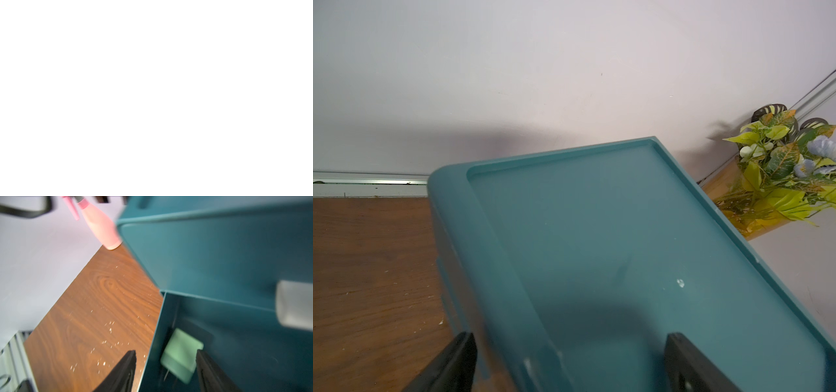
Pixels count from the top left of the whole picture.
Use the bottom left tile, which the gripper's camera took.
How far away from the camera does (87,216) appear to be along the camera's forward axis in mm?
355

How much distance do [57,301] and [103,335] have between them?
28.0 centimetres

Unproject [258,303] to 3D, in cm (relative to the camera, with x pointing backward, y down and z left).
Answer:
(-7.8, 0.6, -7.0)

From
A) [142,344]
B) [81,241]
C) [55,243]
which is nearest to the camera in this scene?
[142,344]

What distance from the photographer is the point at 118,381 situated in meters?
0.063

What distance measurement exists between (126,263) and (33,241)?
0.982 ft

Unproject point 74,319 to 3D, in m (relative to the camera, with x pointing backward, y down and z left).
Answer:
(-0.356, 0.076, 0.278)

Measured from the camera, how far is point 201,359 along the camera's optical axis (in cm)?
8.3

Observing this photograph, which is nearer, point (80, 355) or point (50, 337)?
point (80, 355)

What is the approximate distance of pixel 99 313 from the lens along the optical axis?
334mm

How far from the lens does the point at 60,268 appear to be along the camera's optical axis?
429 mm

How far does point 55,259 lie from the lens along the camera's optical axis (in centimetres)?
40.9

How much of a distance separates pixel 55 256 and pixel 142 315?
1.325 ft

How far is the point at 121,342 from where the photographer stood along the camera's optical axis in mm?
276

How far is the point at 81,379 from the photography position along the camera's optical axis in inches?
10.60

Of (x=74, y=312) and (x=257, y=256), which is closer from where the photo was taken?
(x=257, y=256)

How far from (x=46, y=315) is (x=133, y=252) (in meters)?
0.540
